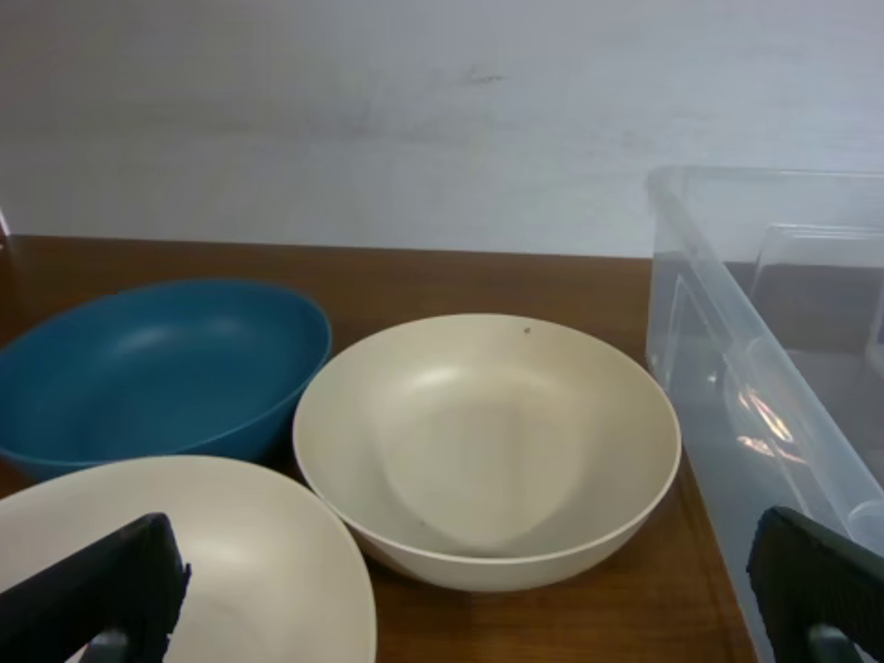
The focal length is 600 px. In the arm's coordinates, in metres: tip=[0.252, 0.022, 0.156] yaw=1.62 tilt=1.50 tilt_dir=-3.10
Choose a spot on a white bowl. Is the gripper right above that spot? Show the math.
White bowl: at (485, 431)
Spot straight below the gripper: below the picture
Error right in the picture ~ 0.011 m
Error up in the picture ~ 0.226 m
Picture right, in the arm's axes = (cos(yaw), sin(yaw)) = (cos(1.62), sin(1.62)) = (-0.049, 0.999)
Picture up, in the arm's axes = (-sin(yaw), cos(yaw)) = (-0.999, -0.049)
Move = error right * picture right + error up * picture up = 0.011 * (-0.049, 0.999) + 0.226 * (-0.999, -0.049) = (-0.226, 0.000) m
Goal = tip + move = (0.252, 0.022) + (-0.226, 0.000) = (0.026, 0.022) m
Distance to move = sqrt((-0.226)**2 + 0.000**2) = 0.226 m
Lined up (within 0.02 m)? 0.226 >= 0.02, so no
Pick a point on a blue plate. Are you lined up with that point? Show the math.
Blue plate: at (166, 371)
Spot straight below the gripper: below the picture
Error right in the picture ~ -0.215 m
Error up in the picture ~ 0.289 m
Picture right, in the arm's axes = (cos(yaw), sin(yaw)) = (cos(1.62), sin(1.62)) = (-0.049, 0.999)
Picture up, in the arm's axes = (-sin(yaw), cos(yaw)) = (-0.999, -0.049)
Move = error right * picture right + error up * picture up = -0.215 * (-0.049, 0.999) + 0.289 * (-0.999, -0.049) = (-0.278, -0.229) m
Goal = tip + move = (0.252, 0.022) + (-0.278, -0.229) = (-0.026, -0.207) m
Distance to move = sqrt((-0.278)**2 + (-0.229)**2) = 0.360 m
Lined up (within 0.02 m)? 0.360 >= 0.02, so no
